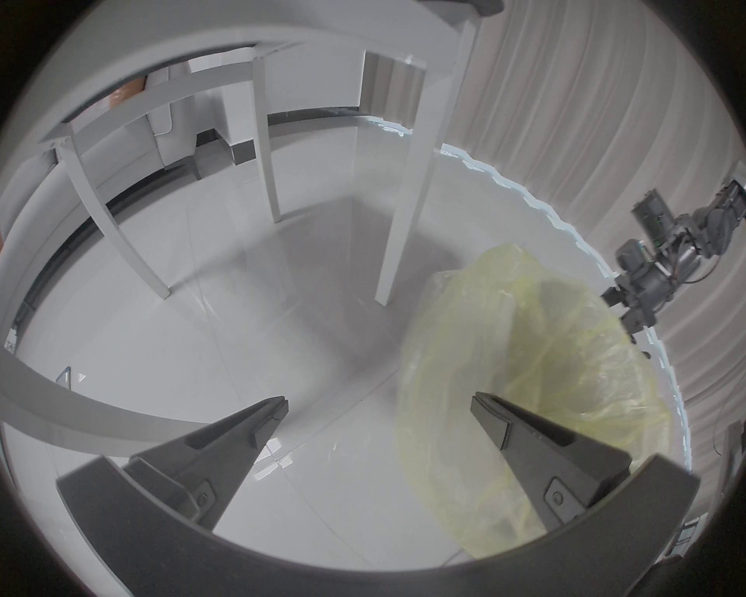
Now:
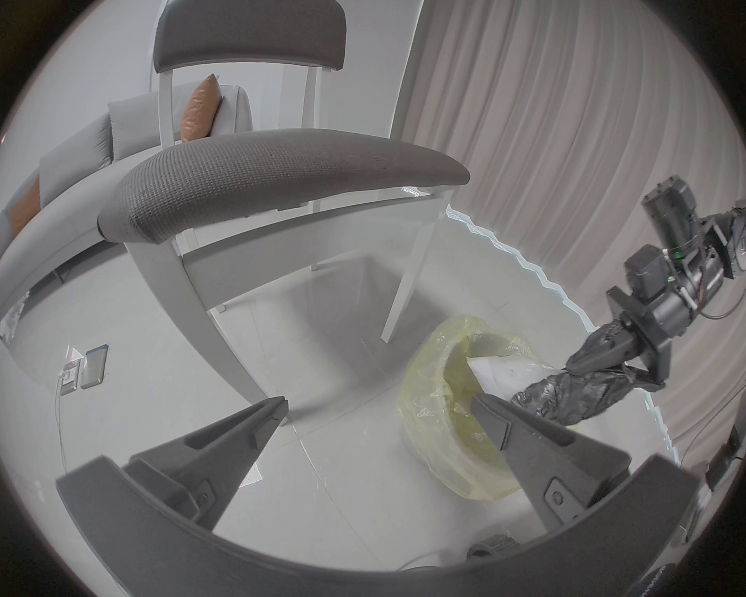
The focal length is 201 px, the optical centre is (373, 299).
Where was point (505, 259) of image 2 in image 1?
[511, 196]
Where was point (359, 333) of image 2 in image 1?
[345, 296]
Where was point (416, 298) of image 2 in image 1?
[418, 242]
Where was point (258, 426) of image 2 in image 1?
on the gripper
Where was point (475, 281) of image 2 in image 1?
[484, 219]
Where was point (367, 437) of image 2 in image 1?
[372, 447]
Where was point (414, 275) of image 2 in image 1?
[422, 187]
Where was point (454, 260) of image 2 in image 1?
[455, 196]
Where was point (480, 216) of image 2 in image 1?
[478, 149]
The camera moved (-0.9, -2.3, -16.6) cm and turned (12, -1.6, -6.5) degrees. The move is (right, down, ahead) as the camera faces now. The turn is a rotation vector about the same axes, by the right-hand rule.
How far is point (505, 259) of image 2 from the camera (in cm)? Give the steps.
Same point in image 1: (511, 196)
Lens distortion: too large to triangulate
Depth by eye ≈ 112.0 cm
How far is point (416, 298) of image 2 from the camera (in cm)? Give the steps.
Same point in image 1: (418, 242)
Lens distortion: small
Corrected for the turn = (418, 242) rotated by (-12, 1.6, 6.5) degrees = (426, 291)
Parallax in x = 426 - 416 = 10 px
Pixels from centre = 426 - 373 = 53 px
Depth = (focal length · move right - pixels from centre · move ahead) / parallax = (201 · (-0.9) - 53 · (-16.6)) / 10 = (-180.9 - (-879.8)) / 10 = 698.9 / 10 = 69.9 cm
